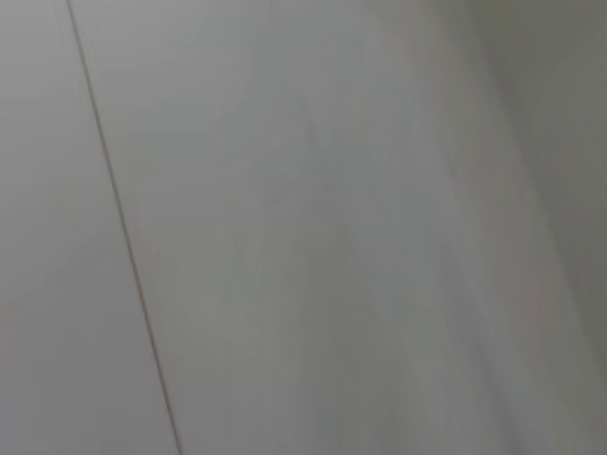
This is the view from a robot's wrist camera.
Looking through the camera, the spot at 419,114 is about 50.4 inches away.
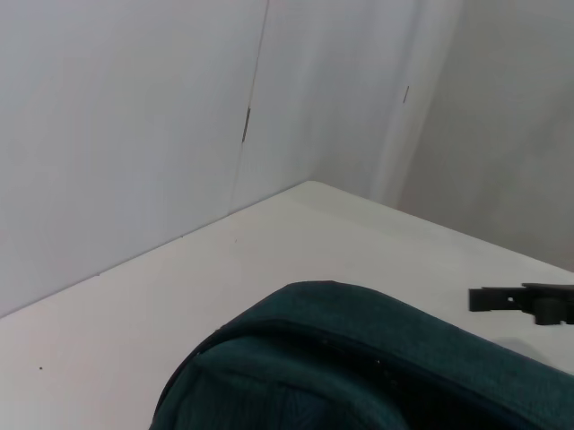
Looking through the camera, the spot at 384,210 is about 35.9 inches away.
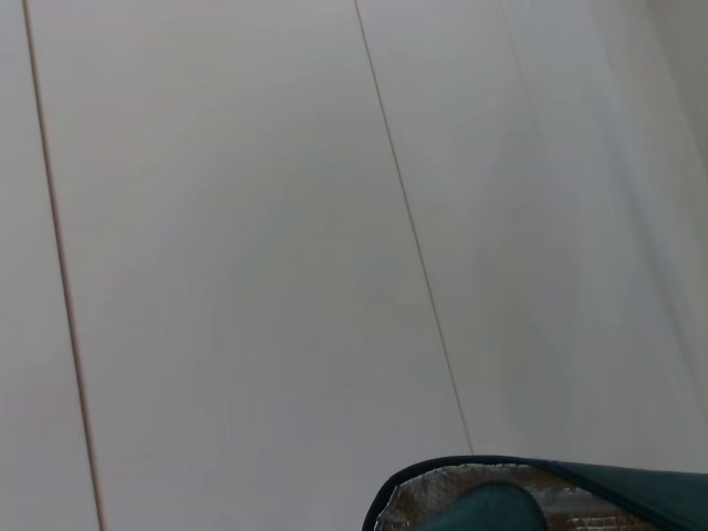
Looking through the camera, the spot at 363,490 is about 21.6 inches away.
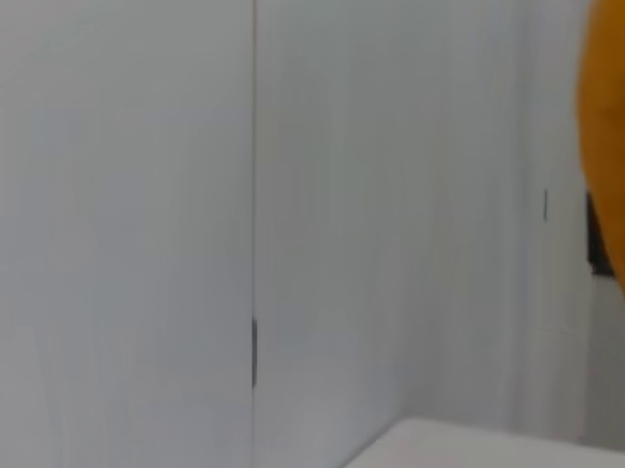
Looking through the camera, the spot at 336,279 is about 28.5 inches away.
